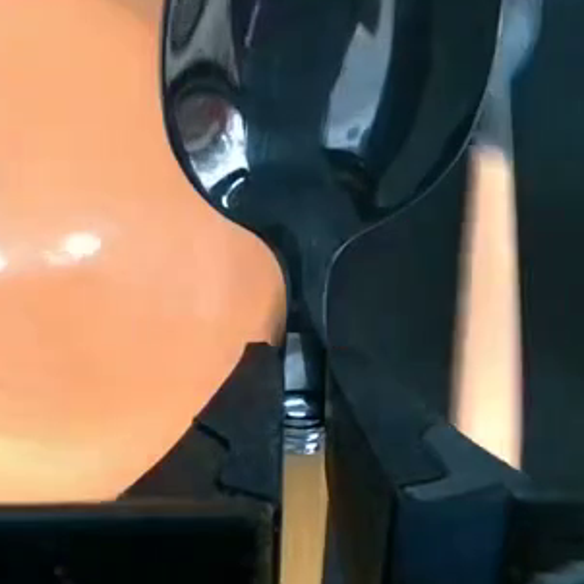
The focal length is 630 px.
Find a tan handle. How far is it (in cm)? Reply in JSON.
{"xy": [488, 306], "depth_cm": 19.6}
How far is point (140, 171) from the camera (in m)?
0.236
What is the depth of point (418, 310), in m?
0.212
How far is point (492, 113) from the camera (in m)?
0.194
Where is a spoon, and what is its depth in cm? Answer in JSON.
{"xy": [333, 6], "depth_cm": 9.4}
